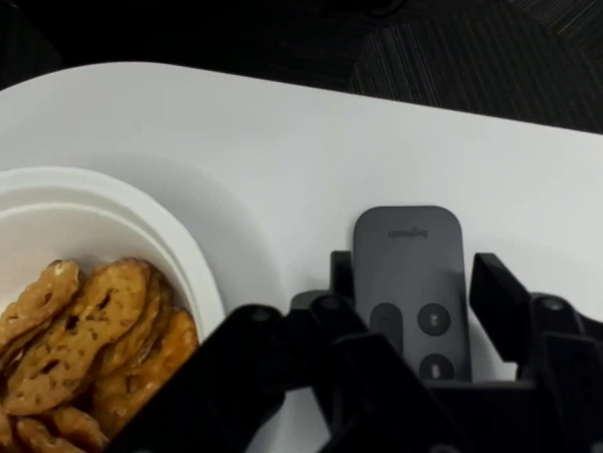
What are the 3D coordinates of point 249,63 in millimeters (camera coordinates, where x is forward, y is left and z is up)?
(1187, 131, 415)

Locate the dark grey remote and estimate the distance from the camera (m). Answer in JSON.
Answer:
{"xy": [407, 252], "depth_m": 0.190}

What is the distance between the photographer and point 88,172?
0.570ft

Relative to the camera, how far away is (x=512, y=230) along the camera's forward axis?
0.643 ft

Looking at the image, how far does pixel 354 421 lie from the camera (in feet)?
0.284

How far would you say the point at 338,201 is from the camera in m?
0.213

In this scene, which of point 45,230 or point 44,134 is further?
point 44,134

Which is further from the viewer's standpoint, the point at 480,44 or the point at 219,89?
the point at 480,44

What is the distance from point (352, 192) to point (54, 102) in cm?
17.1

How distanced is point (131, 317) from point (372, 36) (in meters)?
1.145

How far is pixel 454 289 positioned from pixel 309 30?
3.773ft

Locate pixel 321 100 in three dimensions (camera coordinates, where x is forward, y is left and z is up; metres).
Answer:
(0.233, -0.010, 0.064)

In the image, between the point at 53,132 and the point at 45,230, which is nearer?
the point at 45,230

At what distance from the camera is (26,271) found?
0.210 metres

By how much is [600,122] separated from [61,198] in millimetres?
1157

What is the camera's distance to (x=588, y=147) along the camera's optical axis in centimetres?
20.3

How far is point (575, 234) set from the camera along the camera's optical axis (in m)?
0.191

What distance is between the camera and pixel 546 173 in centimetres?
20.2
